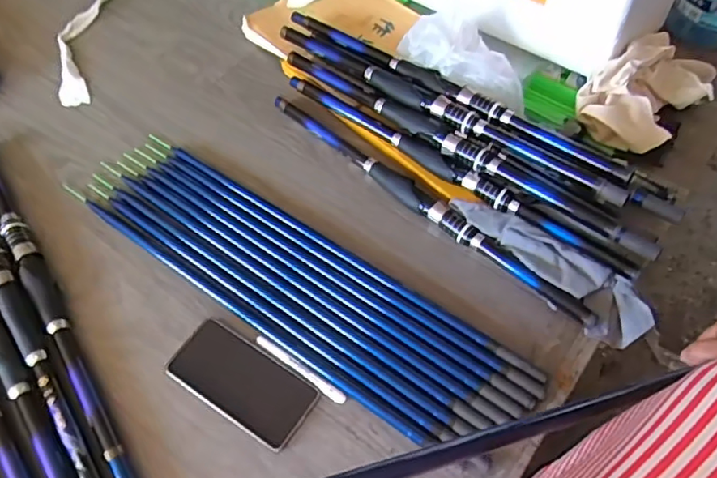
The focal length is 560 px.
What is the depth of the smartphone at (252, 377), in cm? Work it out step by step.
Edge pixels: (184, 341), (301, 423)
Physical size across the line of sight: about 15.3 cm
Apparent size = sqrt((301 - 184)^2 + (423 - 341)^2) = 143 px
Depth = focal length * physical size / apparent size = 560 * 15.3 / 143 = 59.9 cm
